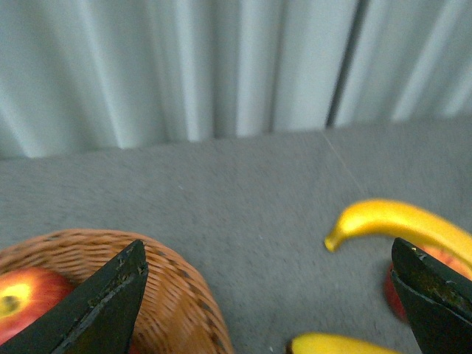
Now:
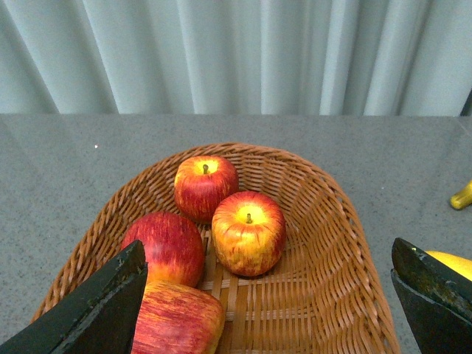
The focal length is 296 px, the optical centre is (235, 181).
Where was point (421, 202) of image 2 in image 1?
[298, 248]
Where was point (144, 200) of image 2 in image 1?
out of view
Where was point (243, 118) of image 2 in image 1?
[98, 157]
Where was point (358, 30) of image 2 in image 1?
[213, 48]
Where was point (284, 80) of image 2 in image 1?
[139, 108]
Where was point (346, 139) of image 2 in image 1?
[218, 173]
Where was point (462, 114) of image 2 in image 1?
[326, 125]
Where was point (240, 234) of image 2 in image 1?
out of view
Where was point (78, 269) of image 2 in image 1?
out of view
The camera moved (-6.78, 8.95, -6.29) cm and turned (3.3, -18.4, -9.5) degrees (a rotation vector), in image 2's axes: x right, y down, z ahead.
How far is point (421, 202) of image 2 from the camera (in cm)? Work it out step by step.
Same point in image 1: (298, 248)
Lens distortion: small
Corrected for the turn = (298, 248) rotated by (-3.3, 18.4, 9.5) degrees = (394, 296)
Shift in y = 296 - 202 = 94 px
Pixels from centre = 296 - 181 = 115 px
Depth = (focal length * move down - pixels from centre * move ahead) / shift = (296 * 8.95 - 115 * (-6.29)) / 94 = (2649.2 - (-723.35)) / 94 = 3372.55 / 94 = 35.9 cm
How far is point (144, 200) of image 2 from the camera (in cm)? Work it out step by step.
Same point in image 1: out of view, so can't triangulate
Depth ≈ 32.2 cm
